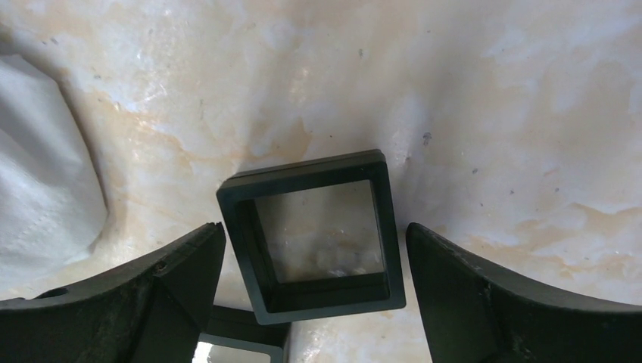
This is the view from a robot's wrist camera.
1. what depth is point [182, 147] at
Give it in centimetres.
15.1 centimetres
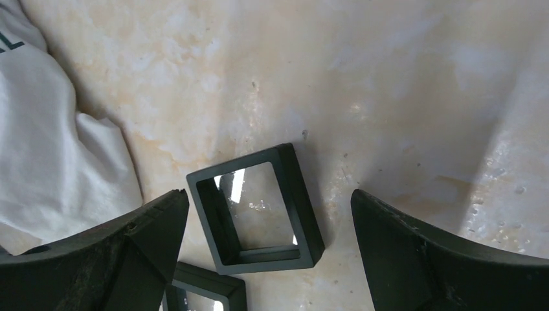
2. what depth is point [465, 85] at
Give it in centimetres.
12.2 centimetres
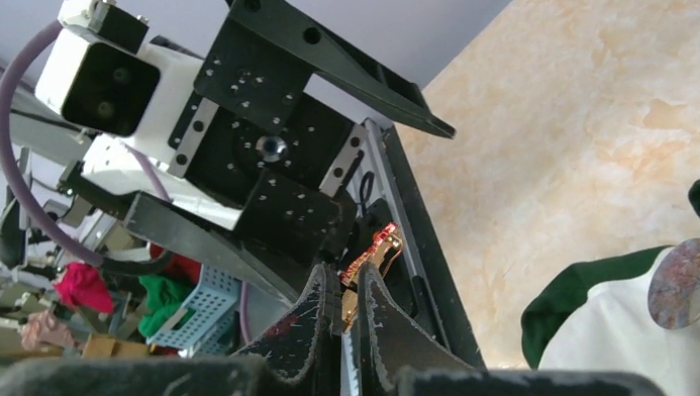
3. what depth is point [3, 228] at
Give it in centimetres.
62.8 centimetres
